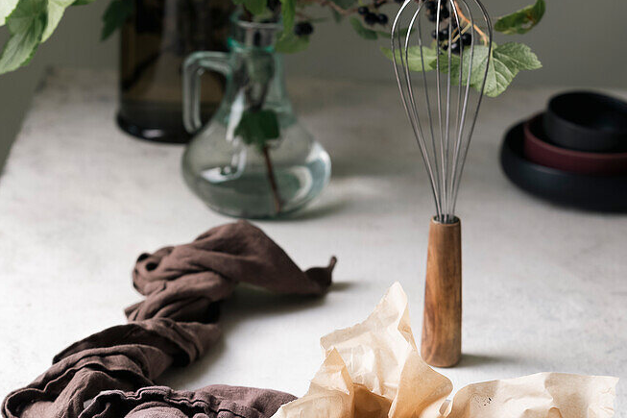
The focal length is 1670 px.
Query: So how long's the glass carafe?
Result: roughly 0.17 m
